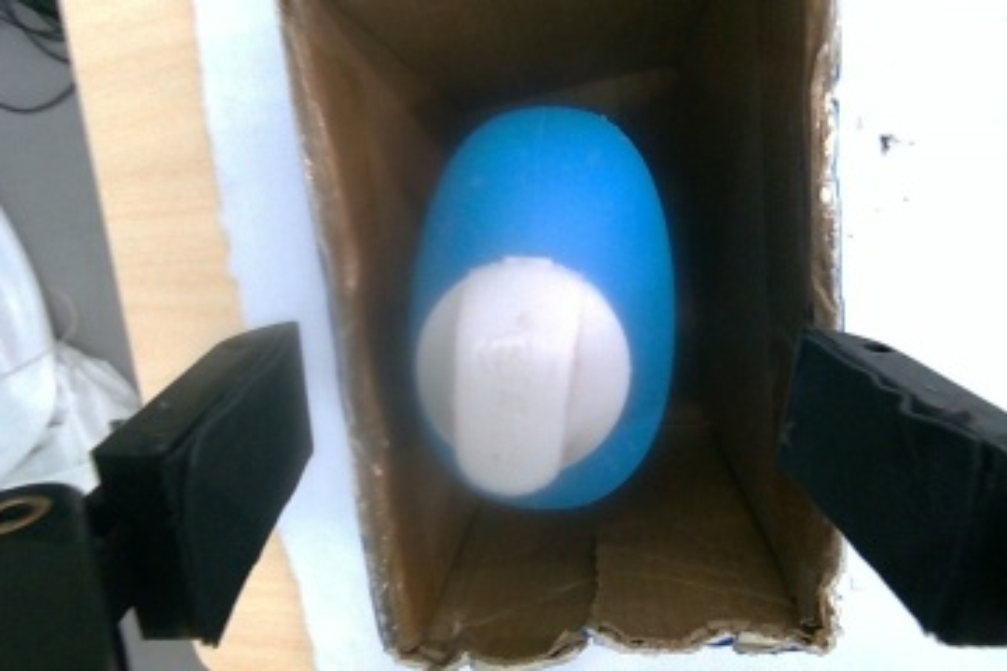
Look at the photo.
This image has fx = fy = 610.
The white cap at pixel (x=521, y=348) measures 31 mm across.
From the lens, the box at pixel (x=686, y=566) is about 149 mm away.
